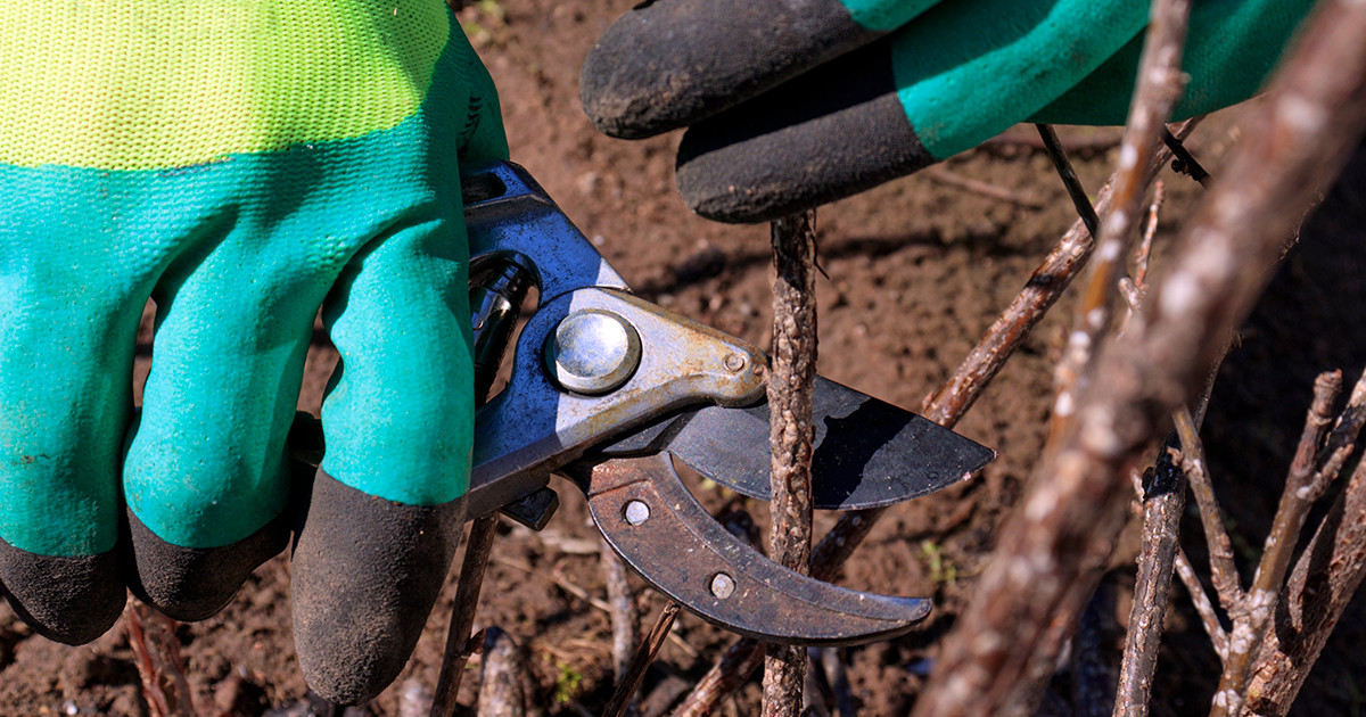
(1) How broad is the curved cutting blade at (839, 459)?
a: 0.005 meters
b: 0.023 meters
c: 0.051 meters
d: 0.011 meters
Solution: b: 0.023 meters
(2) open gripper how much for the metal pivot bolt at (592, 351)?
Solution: 0.018 meters
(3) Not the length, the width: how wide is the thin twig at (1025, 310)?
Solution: 0.007 meters
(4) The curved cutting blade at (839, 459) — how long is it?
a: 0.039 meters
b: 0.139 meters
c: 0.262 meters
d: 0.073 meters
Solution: d: 0.073 meters
